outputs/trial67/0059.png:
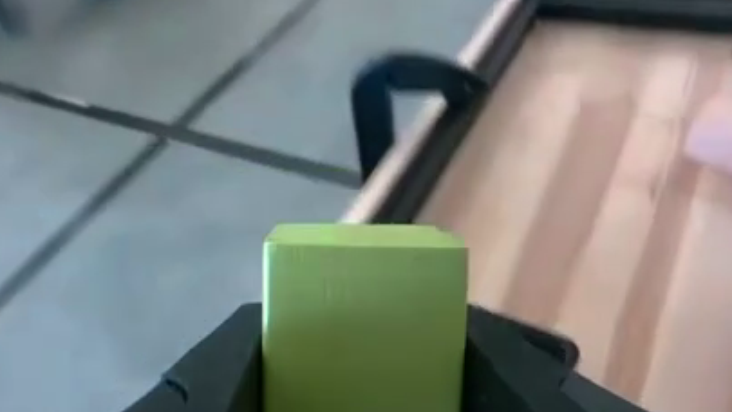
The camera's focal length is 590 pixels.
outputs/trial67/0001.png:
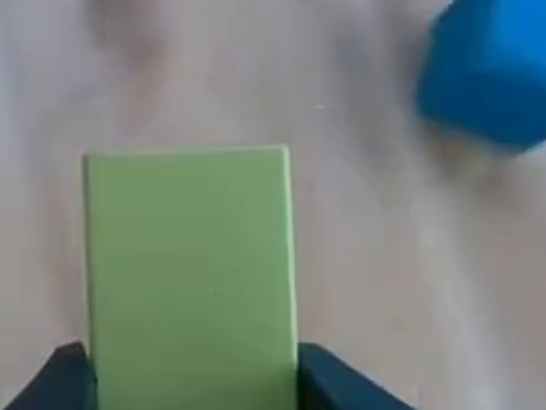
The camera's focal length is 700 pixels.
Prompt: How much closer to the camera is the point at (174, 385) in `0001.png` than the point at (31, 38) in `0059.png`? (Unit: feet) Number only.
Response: 9.3

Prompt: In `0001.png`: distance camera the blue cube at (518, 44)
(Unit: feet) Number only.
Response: 0.5

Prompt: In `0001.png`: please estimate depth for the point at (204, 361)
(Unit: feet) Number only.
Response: 0.3

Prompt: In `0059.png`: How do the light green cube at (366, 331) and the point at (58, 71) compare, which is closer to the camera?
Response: light green cube at (366, 331)

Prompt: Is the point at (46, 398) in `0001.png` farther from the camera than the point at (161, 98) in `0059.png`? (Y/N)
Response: N

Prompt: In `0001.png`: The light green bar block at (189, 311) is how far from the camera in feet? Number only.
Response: 0.3

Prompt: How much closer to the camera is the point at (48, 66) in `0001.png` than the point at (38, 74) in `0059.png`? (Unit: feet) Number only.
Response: 8.0

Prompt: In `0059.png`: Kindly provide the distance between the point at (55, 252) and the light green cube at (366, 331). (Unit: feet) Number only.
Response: 6.3

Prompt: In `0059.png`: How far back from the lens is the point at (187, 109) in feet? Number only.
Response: 7.3

